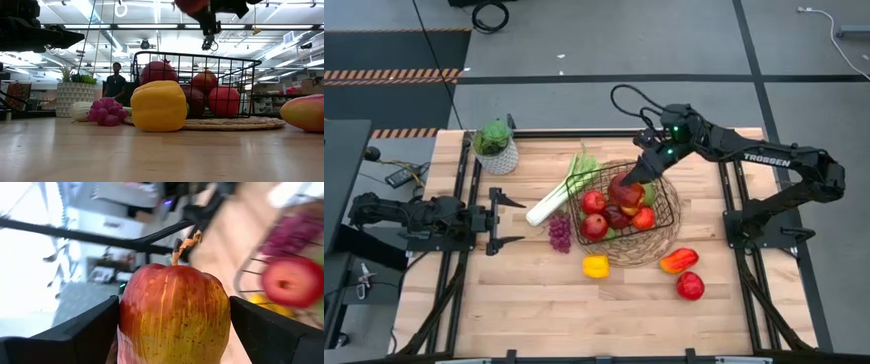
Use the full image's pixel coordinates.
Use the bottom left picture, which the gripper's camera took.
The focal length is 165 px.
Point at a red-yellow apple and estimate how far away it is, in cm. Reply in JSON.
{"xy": [172, 314], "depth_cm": 8.2}
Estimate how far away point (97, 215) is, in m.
5.176
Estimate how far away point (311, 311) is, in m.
0.293
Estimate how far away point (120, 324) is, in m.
0.096
